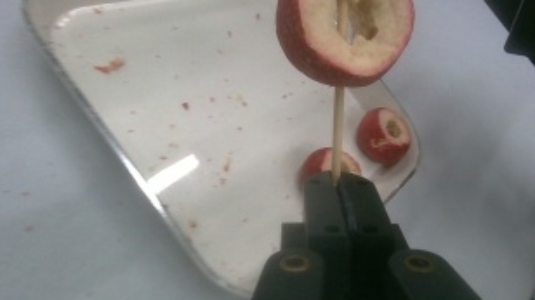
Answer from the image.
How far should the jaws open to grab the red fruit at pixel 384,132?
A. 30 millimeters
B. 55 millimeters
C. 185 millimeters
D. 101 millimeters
A. 30 millimeters
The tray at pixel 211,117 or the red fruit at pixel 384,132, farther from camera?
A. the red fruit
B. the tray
A. the red fruit
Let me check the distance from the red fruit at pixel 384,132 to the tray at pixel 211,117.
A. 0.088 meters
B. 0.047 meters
A. 0.088 meters
